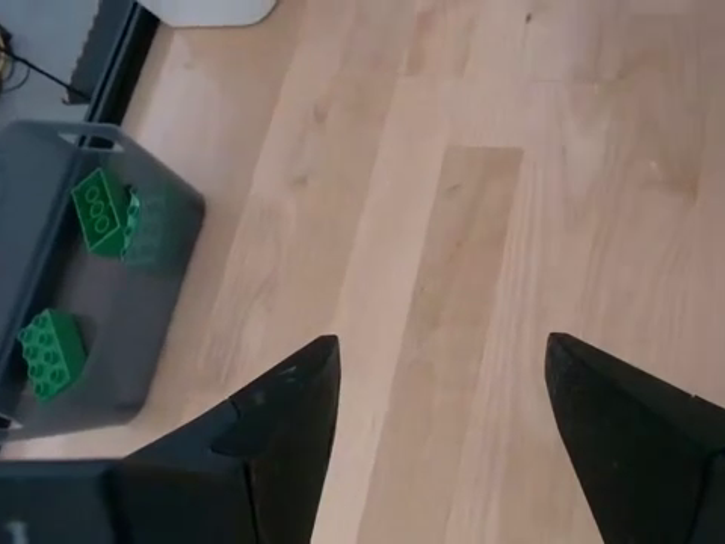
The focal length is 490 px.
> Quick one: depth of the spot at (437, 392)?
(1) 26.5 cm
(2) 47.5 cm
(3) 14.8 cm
1
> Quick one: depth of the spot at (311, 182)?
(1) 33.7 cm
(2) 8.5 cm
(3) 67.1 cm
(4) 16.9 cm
1
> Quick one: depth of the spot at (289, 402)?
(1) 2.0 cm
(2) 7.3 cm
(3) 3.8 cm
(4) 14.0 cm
2
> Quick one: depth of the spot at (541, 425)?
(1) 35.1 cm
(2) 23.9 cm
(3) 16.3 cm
2
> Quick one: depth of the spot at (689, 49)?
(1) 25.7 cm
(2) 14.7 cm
1
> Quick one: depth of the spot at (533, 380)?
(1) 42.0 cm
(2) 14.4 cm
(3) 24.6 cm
3
